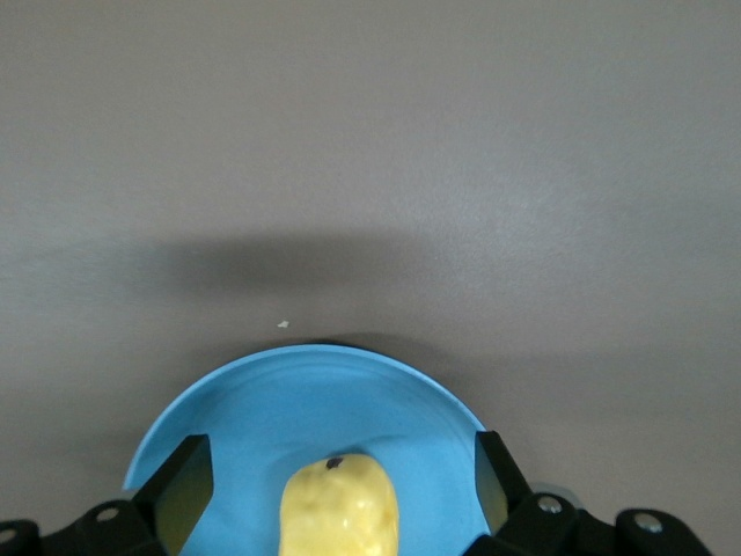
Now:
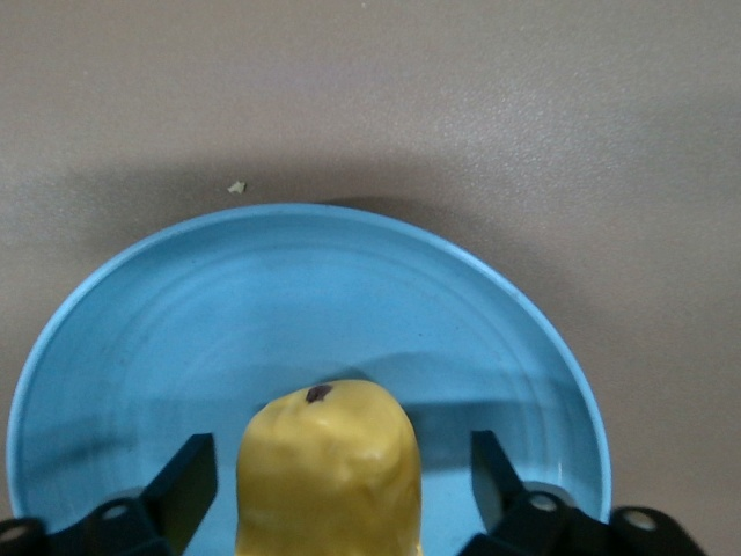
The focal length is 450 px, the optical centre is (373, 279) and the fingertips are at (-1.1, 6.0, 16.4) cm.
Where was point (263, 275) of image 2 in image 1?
[298, 382]
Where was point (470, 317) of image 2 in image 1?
[432, 414]
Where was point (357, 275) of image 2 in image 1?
[358, 384]
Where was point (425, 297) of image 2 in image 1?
[403, 398]
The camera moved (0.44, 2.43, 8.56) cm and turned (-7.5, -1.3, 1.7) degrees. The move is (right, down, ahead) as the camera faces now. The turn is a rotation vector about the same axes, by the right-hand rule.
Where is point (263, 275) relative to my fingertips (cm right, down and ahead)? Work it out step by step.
Match in image 1: (298, 382)
Lens distortion: small
Corrected for the turn = (298, 382) rotated by (7.5, 1.3, -1.7) degrees = (312, 323)
Shift in x = 312 − 263 = 49 px
Pixels from centre = 312 − 373 = -61 px
Depth = (focal length × move right − pixels from centre × move ahead) ÷ shift = (450 × 0.44 − (-61) × 8.56) ÷ 49 = (198 − (-522.16)) ÷ 49 = 720.16 ÷ 49 = 14.7 cm
Right of the camera = (x − centre x) × depth ÷ focal length = (263 − 373) × 14.7 ÷ 450 = -3.6 cm
Down from the camera = (y − centre y) × depth ÷ focal length = (275 − 279) × 14.7 ÷ 450 = -0.1 cm
From the fingertips = (right, down, depth) − fingertips = (-3.6, -0.1, 14.7) − (-1.1, 6.0, 16.4) = (-2.5, -6.1, -1.7) cm
Between the fingers? no
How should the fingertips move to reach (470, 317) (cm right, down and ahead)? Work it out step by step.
Match in image 1: (432, 414)
Lens distortion: small
Corrected for the turn = (432, 414) rotated by (7.5, 1.3, -1.7) degrees = (444, 350)
Shift in y = 350 − 317 = 33 px
Pixels from centre = 350 − 279 = 71 px
Depth = (focal length × move down − pixels from centre × move ahead) ÷ shift = (450 × 2.43 − 71 × 8.56) ÷ 33 = (1093.5 − 607.76) ÷ 33 = 485.74 ÷ 33 = 14.7 cm
Right of the camera = (x − centre x) × depth ÷ focal length = (470 − 373) × 14.7 ÷ 450 = 3.2 cm
Down from the camera = (y − centre y) × depth ÷ focal length = (317 − 279) × 14.7 ÷ 450 = 1.2 cm
From the fingertips = (right, down, depth) − fingertips = (3.2, 1.2, 14.7) − (-1.1, 6.0, 16.4) = (4.3, -4.8, -1.7) cm
Between the fingers? no
